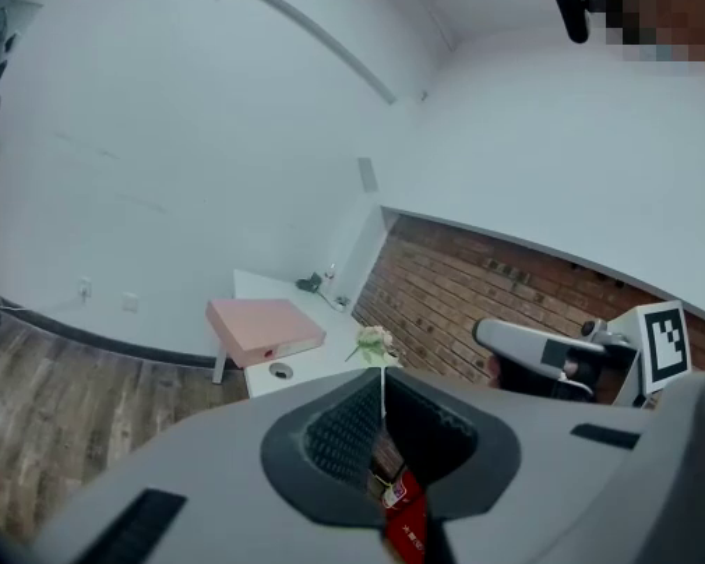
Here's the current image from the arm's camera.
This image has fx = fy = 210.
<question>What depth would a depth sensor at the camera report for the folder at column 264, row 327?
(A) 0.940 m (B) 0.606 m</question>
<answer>B</answer>
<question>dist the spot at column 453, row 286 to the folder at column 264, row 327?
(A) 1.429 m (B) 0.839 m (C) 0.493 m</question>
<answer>B</answer>
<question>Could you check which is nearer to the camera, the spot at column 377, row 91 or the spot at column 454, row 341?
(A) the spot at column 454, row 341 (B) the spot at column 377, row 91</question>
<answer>A</answer>
